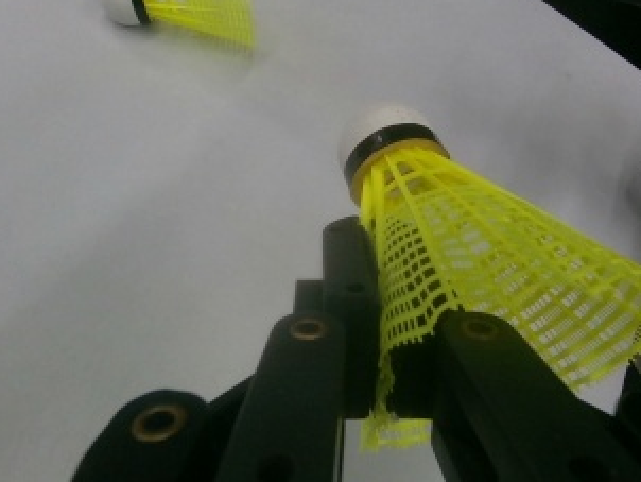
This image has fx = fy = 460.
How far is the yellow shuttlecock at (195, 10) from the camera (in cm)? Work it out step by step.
Physical span: about 7.7 cm
Endpoints: (107, 10), (249, 10)
Apparent span = 249 - 107 = 142 px
Distance = focal length * physical span / apparent span = 460 * 7.7 / 142 = 24.9 cm
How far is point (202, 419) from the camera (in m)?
0.058
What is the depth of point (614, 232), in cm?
30.3
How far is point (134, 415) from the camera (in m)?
0.058
